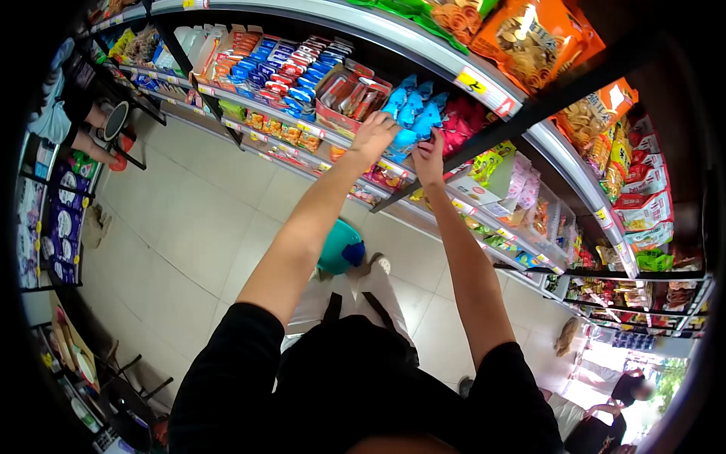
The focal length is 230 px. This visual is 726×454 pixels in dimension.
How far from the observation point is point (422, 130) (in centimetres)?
51.8

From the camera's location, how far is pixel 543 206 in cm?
71.2

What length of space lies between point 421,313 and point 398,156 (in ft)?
3.73

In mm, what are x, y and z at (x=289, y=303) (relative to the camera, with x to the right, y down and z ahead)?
(-76, 77, 204)

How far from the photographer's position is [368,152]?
0.41 m

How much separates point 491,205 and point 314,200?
0.61 metres

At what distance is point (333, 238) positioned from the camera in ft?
4.24

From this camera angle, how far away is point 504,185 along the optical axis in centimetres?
59.8

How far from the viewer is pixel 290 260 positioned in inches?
8.76

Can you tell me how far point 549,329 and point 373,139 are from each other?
270.0cm

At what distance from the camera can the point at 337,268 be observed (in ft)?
4.10

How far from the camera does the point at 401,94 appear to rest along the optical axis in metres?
0.51

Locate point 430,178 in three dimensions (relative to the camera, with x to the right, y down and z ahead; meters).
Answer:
(0.120, -0.087, 0.438)

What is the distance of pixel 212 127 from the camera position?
112.8 cm

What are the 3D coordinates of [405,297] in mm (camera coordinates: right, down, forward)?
(231, 469, 1405)
